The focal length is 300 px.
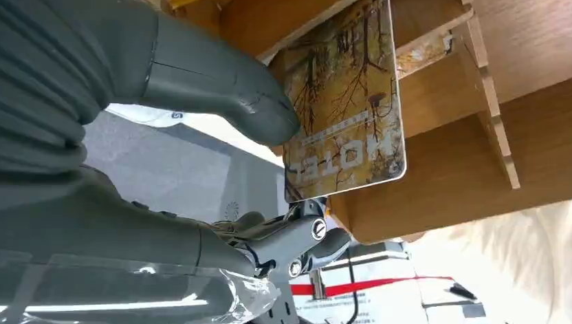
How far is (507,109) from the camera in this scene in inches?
7.45

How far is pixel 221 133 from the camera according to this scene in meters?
0.328

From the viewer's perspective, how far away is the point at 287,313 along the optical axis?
1138 millimetres

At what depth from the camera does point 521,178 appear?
16.7 cm

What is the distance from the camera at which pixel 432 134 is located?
22.0 centimetres

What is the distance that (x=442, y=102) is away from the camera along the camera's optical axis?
0.657ft

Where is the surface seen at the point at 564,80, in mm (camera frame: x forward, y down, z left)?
(174, -49, -165)

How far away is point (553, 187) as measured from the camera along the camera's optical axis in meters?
0.155

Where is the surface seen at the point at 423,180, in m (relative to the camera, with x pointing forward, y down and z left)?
(0.210, 0.013, -0.098)

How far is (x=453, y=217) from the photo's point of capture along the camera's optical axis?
0.186m

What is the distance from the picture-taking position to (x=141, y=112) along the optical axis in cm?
23.6
